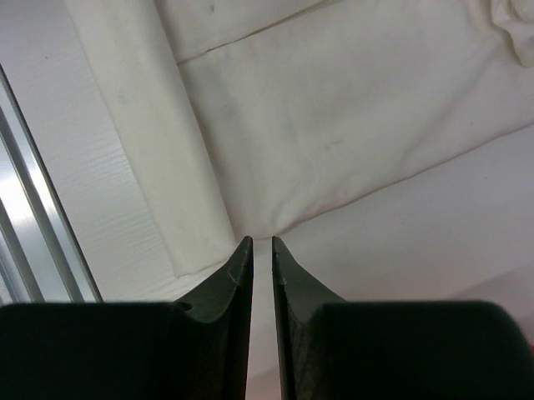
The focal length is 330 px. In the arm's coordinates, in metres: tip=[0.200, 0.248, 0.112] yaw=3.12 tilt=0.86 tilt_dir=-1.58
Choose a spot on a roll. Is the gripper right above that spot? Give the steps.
Roll: at (159, 142)
Where the gripper would land: (264, 227)
Error right in the picture ≈ -0.074 m
Error up in the picture ≈ 0.063 m
Picture right, in the arm's axes = (cos(yaw), sin(yaw)) = (cos(3.12), sin(3.12)) = (-1.000, 0.022)
Picture up, in the arm's axes = (-sin(yaw), cos(yaw)) = (-0.022, -1.000)
Move = error right × picture right + error up × picture up = -0.074 × (-1.000, 0.022) + 0.063 × (-0.022, -1.000) = (0.073, -0.065) m
Goal = tip + move = (0.200, 0.248) + (0.073, -0.065) = (0.273, 0.183) m
Distance to move = √(0.073² + (-0.065)²) = 0.098 m
Lined up (within 0.02 m)? 0.098 ≥ 0.02, so no
